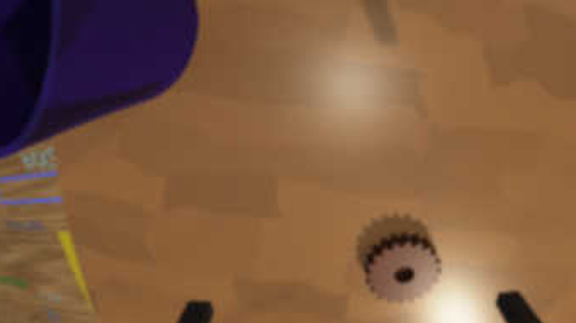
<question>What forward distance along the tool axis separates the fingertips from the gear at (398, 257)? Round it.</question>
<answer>The gear at (398, 257) is 6 centimeters ahead.</answer>
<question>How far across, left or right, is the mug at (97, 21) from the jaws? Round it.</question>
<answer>It's 7 centimeters to the left.</answer>
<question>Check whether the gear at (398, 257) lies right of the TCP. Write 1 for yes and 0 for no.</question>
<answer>1</answer>
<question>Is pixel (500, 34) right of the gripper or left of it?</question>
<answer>Going by the photo, right.</answer>
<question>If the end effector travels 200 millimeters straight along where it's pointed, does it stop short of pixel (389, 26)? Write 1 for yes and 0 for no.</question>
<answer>0</answer>
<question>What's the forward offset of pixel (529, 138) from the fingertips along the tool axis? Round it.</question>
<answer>7 centimeters along the approach axis.</answer>
